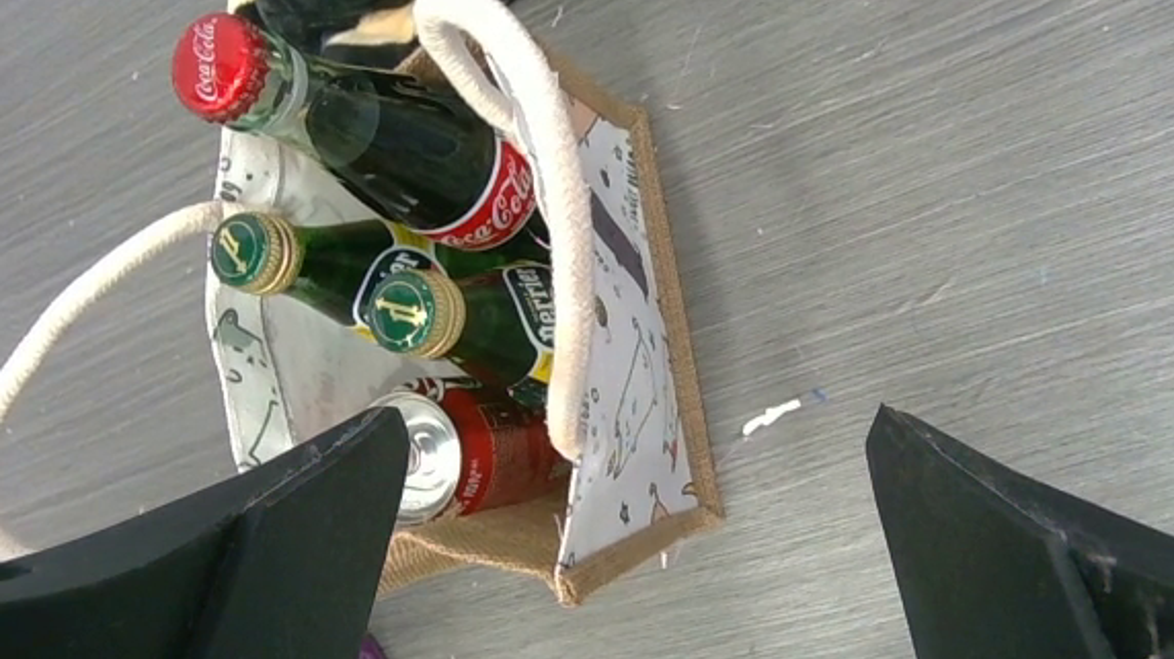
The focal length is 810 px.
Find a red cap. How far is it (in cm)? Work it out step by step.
Location: (220, 56)
Edge pixels: (202, 118), (236, 16)
Size in pixels = sqrt((236 - 202)^2 + (118 - 16)^2) = 108 px
True size ≈ 2.6 cm
Distance from the camera = focal length * true size / size in pixels = 810 * 2.6 / 108 = 19.5 cm
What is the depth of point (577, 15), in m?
0.441
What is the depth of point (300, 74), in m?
0.216
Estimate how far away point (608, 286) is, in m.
0.309
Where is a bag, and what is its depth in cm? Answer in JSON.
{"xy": [298, 374], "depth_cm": 34.0}
